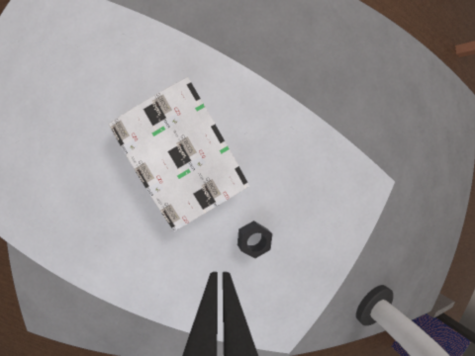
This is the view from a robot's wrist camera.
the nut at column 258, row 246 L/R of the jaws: Right
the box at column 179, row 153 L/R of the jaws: Left
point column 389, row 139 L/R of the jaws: Right
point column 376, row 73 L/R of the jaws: Right
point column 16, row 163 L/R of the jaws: Left
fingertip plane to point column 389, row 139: 19.3 centimeters
